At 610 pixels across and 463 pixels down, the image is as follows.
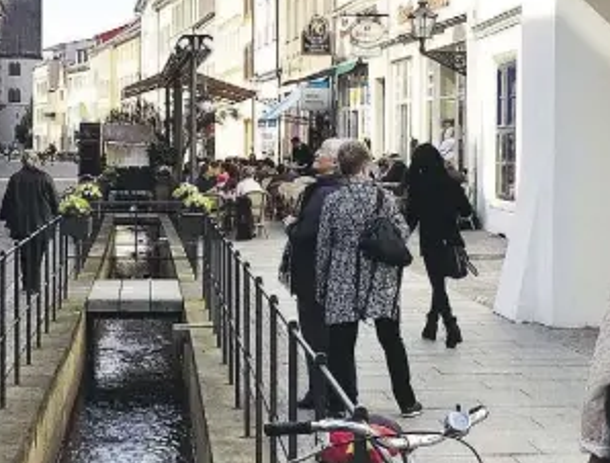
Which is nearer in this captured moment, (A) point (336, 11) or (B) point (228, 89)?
(B) point (228, 89)

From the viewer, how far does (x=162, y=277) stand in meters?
21.0

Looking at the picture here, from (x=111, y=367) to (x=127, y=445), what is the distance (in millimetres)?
4083

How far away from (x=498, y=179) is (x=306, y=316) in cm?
1572

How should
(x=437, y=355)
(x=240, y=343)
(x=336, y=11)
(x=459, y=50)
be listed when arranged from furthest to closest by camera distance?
1. (x=336, y=11)
2. (x=459, y=50)
3. (x=437, y=355)
4. (x=240, y=343)

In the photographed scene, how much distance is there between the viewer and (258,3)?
5733 centimetres

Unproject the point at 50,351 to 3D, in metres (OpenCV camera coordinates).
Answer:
(-1.99, 0.94, 12.28)

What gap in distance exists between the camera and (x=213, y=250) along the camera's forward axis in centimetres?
1476

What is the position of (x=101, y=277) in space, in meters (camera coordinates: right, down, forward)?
(-2.56, 0.58, 19.84)

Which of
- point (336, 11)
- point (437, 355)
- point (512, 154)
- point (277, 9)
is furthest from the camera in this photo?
point (277, 9)

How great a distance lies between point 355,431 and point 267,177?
27950mm

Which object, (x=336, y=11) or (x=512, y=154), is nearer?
(x=512, y=154)

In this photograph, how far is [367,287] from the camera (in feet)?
29.5

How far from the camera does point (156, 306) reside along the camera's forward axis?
1592 cm

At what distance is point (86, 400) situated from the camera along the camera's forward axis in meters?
14.7

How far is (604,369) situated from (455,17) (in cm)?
2358

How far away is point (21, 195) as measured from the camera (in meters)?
16.8

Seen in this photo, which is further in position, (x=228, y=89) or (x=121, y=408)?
(x=228, y=89)

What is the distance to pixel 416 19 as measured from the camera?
28545mm

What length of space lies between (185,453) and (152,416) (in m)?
1.76

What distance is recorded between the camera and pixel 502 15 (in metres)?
22.5

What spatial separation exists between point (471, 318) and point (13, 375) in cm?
532

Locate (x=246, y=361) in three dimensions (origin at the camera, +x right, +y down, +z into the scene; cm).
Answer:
(-34, 76, 929)
